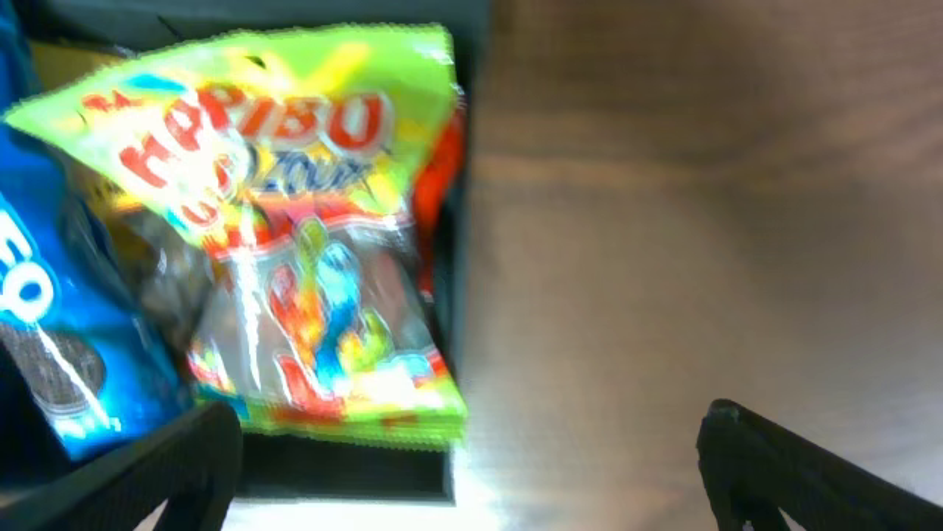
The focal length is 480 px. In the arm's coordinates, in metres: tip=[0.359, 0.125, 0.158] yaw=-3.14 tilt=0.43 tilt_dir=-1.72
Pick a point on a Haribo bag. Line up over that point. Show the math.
Haribo bag: pixel (263, 132)
Where the gripper would land: (451, 355)
Error right in the picture: about -0.066 m
Error up in the picture: about 0.079 m
Picture right, in the arm's axes = (cos(yaw), sin(yaw)) = (cos(-3.14), sin(-3.14)) = (-1.000, -0.002)
Picture up, in the arm's axes = (-sin(yaw), cos(yaw)) = (0.002, -1.000)
Move = error right * picture right + error up * picture up = -0.066 * (-1.000, -0.002) + 0.079 * (0.002, -1.000) = (0.066, -0.079) m
Goal = tip + move = (0.359, 0.125) + (0.066, -0.079) = (0.425, 0.046) m
Distance to move = sqrt(0.066^2 + (-0.079)^2) = 0.103 m
Lined up before the move (within 0.02 m)? 0.103 >= 0.02, so no
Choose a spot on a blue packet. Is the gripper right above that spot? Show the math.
Blue packet: pixel (83, 345)
Where the gripper would land: (451, 355)
Error right in the picture: about -0.132 m
Error up in the picture: about 0.004 m
Picture right, in the arm's axes = (cos(yaw), sin(yaw)) = (cos(-3.14), sin(-3.14)) = (-1.000, -0.002)
Picture up, in the arm's axes = (-sin(yaw), cos(yaw)) = (0.002, -1.000)
Move = error right * picture right + error up * picture up = -0.132 * (-1.000, -0.002) + 0.004 * (0.002, -1.000) = (0.132, -0.004) m
Goal = tip + move = (0.359, 0.125) + (0.132, -0.004) = (0.491, 0.121) m
Distance to move = sqrt(0.132^2 + (-0.004)^2) = 0.132 m
Lined up (within 0.02 m)? 0.132 >= 0.02, so no
